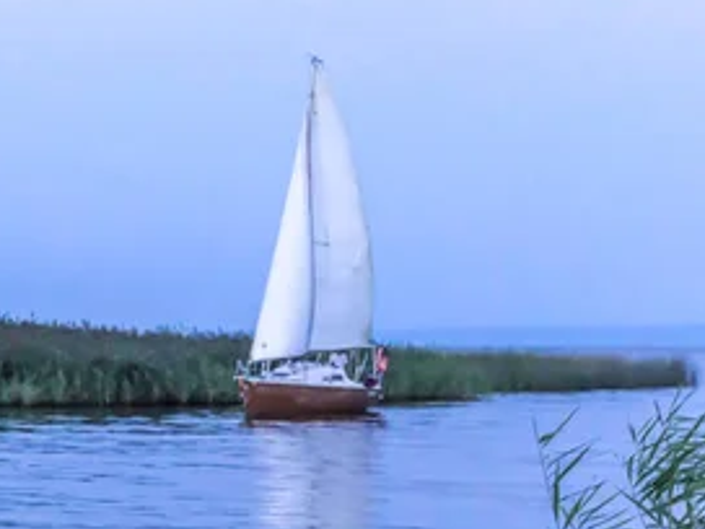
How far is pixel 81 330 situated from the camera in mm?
54135

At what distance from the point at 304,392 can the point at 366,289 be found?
5.00 meters

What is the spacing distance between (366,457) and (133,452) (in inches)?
160

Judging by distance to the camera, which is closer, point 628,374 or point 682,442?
point 682,442

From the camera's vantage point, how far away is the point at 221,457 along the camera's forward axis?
28357mm

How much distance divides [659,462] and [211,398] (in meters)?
38.0

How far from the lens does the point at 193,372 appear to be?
45811mm

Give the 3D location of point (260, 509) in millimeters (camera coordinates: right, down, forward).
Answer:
(-1126, 3011, 20790)

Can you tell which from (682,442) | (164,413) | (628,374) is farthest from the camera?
(628,374)

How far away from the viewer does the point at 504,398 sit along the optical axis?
5268 centimetres

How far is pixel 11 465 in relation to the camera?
2528 cm

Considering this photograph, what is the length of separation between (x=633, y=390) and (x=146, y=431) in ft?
103

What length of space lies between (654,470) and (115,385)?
35377 millimetres

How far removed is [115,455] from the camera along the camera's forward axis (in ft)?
90.7

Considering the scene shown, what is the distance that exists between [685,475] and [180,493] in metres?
14.4

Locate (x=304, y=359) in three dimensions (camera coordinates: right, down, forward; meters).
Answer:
(-1.25, 2.47, 44.36)

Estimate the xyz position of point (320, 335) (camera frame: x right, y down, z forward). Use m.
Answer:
(-0.82, 1.79, 42.87)

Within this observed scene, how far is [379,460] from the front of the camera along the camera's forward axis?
1139 inches

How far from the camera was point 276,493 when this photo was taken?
22786mm

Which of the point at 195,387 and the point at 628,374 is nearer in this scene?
the point at 195,387

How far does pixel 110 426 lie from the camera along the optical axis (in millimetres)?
34783

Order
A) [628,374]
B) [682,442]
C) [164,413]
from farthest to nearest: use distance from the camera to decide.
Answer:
[628,374] → [164,413] → [682,442]
